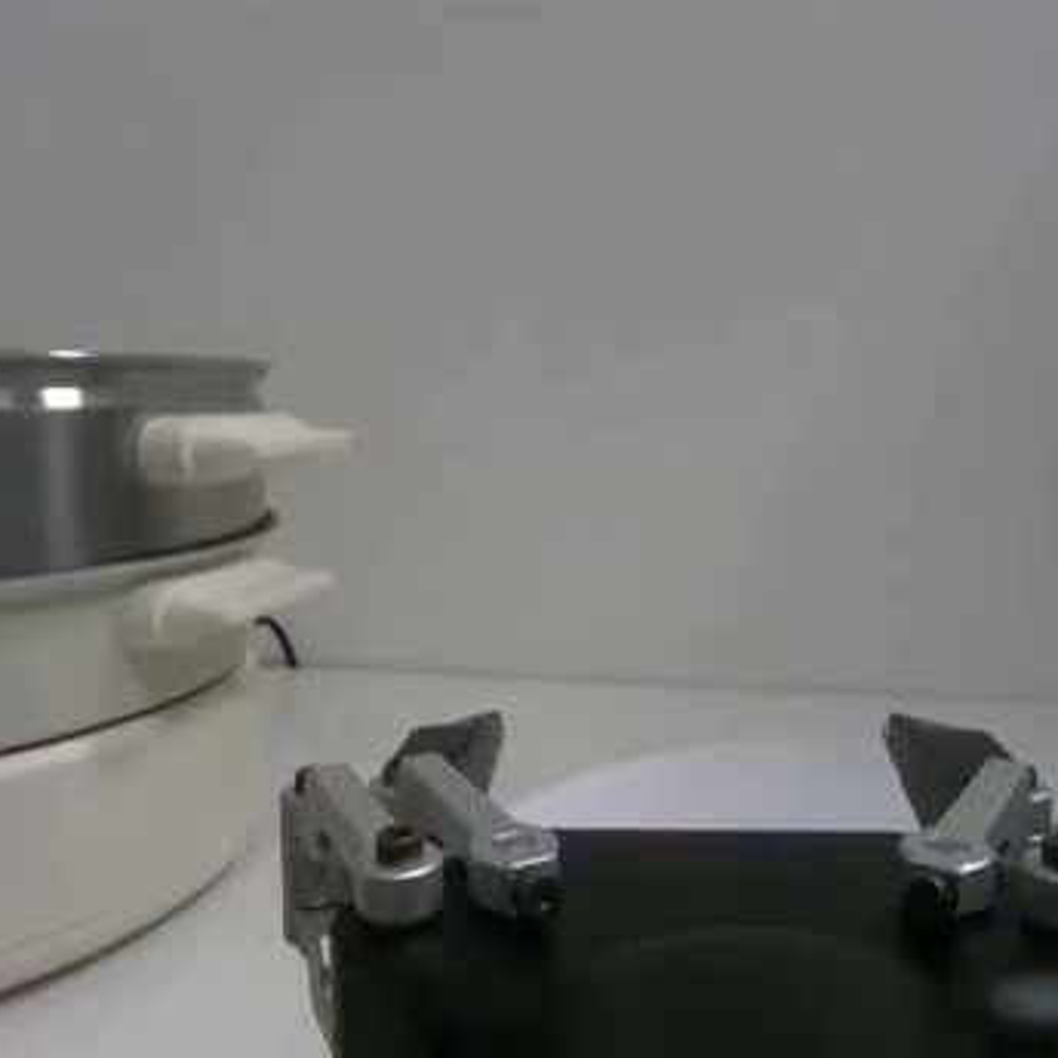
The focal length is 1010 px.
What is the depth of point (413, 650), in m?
0.749
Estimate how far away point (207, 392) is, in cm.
39.1
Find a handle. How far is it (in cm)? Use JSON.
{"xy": [198, 447], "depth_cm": 35.8}
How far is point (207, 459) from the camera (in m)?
0.361
